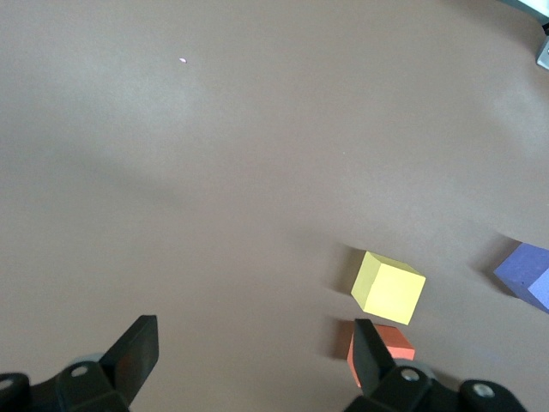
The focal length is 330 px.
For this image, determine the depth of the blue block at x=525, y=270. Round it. 43 centimetres.
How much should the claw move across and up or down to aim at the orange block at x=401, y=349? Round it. 16 centimetres right, then 13 centimetres down.
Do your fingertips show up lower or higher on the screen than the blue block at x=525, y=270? Lower.
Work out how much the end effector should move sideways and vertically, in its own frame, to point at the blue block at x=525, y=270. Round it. 33 centimetres right, then 4 centimetres down.
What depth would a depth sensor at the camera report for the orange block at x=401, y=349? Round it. 41 centimetres.
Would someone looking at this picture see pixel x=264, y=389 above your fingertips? No.
